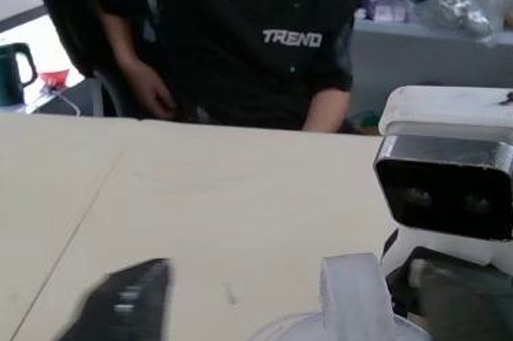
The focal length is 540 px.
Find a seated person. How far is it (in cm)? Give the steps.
Location: (233, 8)
Edge pixels: (100, 15), (353, 20)
Span in the image = √((353 − 100)² + (20 − 15)²) = 253 px
Real span ≈ 47.9 cm
Depth = focal length × real span / span in the image = 540 × 47.9 / 253 = 102.2 cm
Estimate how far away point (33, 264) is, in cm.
43.3
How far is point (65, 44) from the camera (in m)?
1.017
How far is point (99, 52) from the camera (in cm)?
103.4
